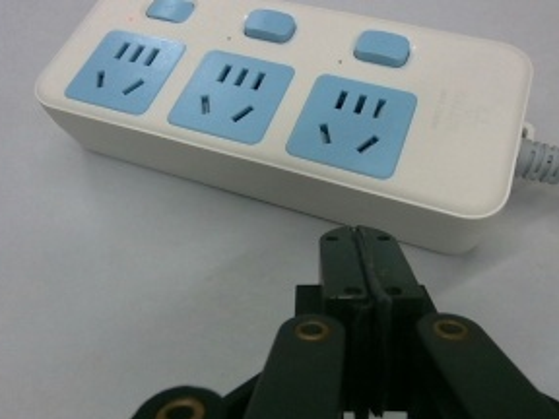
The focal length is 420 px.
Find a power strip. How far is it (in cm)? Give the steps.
Pixel: (338, 113)
Edges: (55, 59), (514, 156)
Size in pixels = sqrt((514 - 55)**2 + (156 - 59)**2) = 469 px
Real size ~ 16.5 cm
Depth = focal length * real size / size in pixels = 420 * 16.5 / 469 = 14.8 cm
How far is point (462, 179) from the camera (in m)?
0.124
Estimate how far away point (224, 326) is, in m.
0.140
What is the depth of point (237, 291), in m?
0.145
